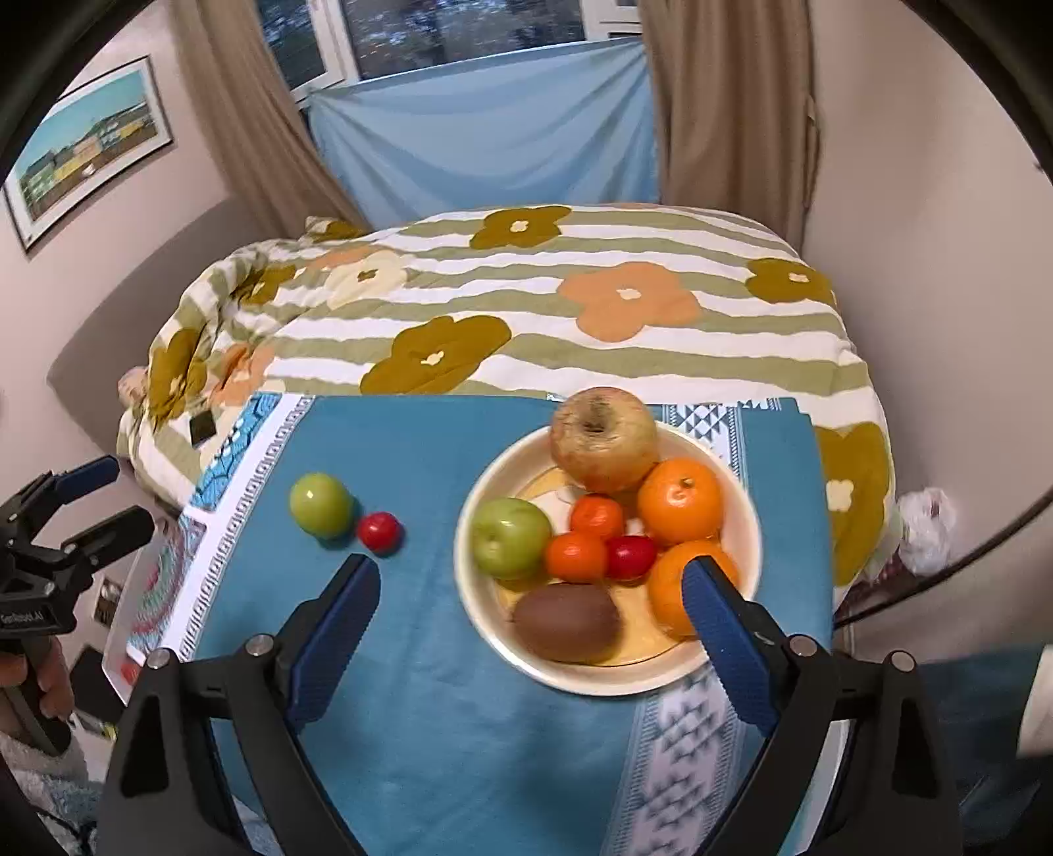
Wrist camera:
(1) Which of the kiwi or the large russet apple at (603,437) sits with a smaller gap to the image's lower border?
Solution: The kiwi.
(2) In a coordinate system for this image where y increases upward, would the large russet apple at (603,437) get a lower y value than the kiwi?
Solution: No.
